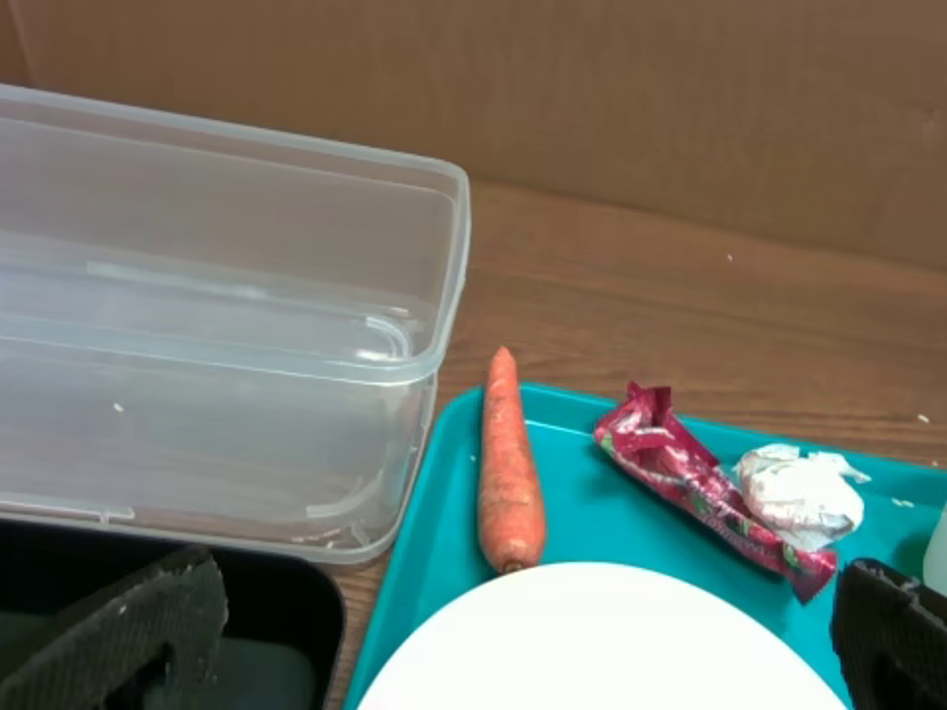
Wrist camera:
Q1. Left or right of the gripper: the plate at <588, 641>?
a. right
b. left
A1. a.

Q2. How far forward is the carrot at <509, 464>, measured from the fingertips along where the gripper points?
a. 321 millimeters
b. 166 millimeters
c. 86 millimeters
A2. b.

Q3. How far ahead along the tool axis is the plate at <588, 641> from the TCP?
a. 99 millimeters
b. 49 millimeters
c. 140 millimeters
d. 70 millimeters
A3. a.

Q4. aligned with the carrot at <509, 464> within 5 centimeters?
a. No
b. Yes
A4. a.

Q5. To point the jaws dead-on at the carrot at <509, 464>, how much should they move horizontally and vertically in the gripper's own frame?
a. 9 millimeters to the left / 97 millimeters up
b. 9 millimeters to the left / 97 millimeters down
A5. b.

